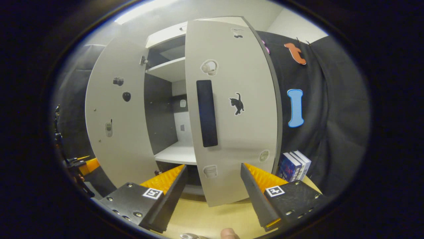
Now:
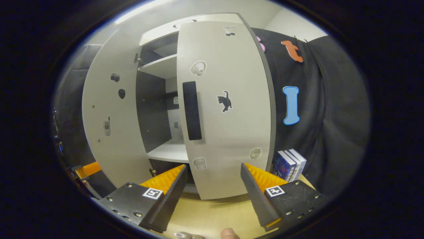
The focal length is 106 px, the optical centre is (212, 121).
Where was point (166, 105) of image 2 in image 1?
[172, 108]
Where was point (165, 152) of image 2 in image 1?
[172, 155]
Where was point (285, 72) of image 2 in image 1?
[289, 75]
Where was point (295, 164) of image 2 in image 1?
[300, 165]
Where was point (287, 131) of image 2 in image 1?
[292, 133]
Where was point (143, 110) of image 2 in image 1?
[151, 112]
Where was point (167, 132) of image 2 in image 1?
[174, 134]
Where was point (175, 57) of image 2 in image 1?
[182, 60]
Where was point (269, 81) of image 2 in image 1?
[275, 84]
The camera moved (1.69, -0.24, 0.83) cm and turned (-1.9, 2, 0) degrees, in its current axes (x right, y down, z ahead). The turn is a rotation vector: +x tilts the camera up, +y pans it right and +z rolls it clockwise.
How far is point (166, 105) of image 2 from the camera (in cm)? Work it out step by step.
In image 1: (172, 108)
Lens distortion: small
Corrected for the turn = (172, 108) rotated by (1.9, -2, 0) degrees = (168, 104)
Disparity in x = 168 - 166 = 2 px, too small to triangulate
Depth ≈ 59.3 cm
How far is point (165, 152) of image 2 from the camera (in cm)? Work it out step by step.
In image 1: (172, 155)
Lens distortion: too large to triangulate
Depth ≈ 43.6 cm
